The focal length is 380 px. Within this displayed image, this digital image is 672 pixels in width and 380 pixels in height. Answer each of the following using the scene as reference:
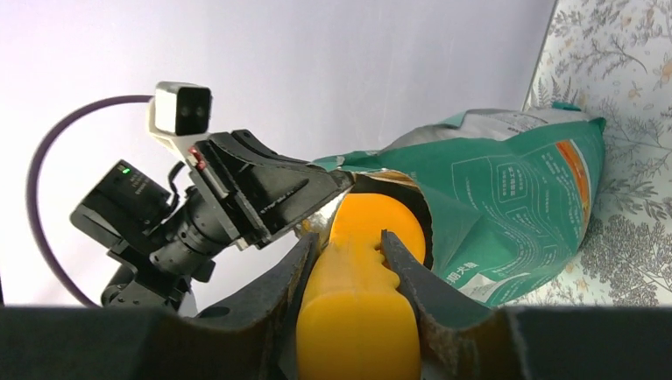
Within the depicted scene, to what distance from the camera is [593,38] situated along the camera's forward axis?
46.4 centimetres

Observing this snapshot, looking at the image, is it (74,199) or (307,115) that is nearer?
(307,115)

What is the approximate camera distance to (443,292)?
8.4cm

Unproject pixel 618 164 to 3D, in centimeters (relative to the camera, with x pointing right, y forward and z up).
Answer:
(31.5, 40.4, 2.9)

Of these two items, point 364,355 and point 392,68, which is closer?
point 364,355

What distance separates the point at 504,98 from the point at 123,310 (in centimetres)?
74.8

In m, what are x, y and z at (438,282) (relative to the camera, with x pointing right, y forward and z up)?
(0.025, 0.091, -0.022)

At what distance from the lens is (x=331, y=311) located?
0.08m

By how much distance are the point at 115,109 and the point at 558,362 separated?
77.2 centimetres

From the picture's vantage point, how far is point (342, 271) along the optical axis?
0.308 ft

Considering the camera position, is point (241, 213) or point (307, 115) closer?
point (241, 213)

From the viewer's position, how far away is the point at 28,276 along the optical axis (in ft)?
2.60

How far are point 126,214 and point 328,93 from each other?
1.393ft

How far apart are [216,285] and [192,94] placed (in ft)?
1.95

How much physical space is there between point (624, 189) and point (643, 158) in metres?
0.04

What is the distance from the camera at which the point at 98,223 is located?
332 mm

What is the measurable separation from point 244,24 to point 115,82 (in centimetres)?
24.4

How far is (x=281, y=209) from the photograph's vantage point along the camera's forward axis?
0.31 metres

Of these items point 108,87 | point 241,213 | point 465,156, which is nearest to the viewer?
point 465,156

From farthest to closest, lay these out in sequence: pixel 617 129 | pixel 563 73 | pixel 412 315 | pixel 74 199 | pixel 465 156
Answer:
1. pixel 74 199
2. pixel 563 73
3. pixel 617 129
4. pixel 465 156
5. pixel 412 315

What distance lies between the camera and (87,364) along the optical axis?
3.1cm

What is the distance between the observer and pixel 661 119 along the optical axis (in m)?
0.36

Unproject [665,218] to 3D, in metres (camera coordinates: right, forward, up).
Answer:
(0.314, 0.344, -0.027)
